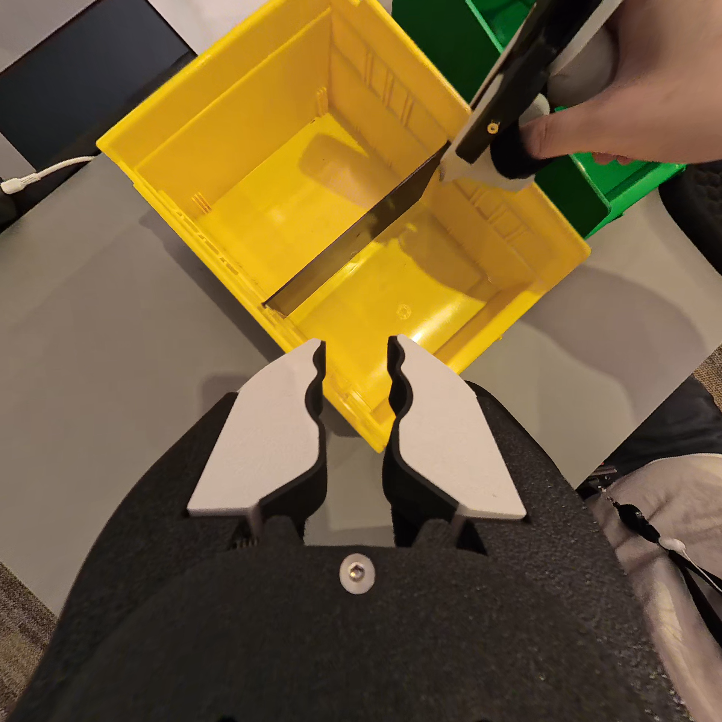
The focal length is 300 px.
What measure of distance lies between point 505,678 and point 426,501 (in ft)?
0.098

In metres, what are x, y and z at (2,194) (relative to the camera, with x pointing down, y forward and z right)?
(-0.150, 0.273, -0.323)

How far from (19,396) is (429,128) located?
44.4cm

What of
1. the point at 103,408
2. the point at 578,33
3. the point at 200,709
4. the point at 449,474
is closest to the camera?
the point at 200,709

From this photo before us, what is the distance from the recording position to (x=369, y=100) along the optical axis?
0.904 ft

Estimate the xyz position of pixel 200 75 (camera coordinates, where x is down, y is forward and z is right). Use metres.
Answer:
(-0.195, 0.207, -0.110)

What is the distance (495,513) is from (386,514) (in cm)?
27.8

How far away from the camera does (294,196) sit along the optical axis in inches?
12.06

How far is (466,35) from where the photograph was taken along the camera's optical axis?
233mm

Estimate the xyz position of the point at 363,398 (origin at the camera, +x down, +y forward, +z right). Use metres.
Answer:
(0.038, 0.307, 0.002)

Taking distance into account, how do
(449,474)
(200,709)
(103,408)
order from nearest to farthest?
(200,709)
(449,474)
(103,408)

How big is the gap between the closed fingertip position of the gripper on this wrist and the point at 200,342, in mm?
222

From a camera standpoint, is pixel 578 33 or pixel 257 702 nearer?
pixel 257 702

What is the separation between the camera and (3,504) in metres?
0.285

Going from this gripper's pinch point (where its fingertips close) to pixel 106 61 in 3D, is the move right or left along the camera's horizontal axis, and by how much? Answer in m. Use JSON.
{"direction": "left", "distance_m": 0.249}

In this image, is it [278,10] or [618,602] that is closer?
[618,602]

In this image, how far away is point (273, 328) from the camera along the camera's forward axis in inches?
8.04

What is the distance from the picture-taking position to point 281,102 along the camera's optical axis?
0.881ft

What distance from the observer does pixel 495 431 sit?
8.2cm

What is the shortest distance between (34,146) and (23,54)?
9.0cm

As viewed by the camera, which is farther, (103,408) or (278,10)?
(103,408)

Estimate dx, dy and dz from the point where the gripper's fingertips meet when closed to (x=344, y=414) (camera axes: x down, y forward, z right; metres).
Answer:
(0.047, 0.073, -0.010)

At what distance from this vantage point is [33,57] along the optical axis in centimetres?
29.3

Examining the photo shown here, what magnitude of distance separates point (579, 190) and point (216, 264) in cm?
28.4

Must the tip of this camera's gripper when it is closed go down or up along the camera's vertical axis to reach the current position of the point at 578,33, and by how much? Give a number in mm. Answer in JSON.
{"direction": "up", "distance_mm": 129}

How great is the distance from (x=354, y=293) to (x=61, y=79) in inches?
13.83

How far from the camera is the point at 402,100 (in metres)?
0.252
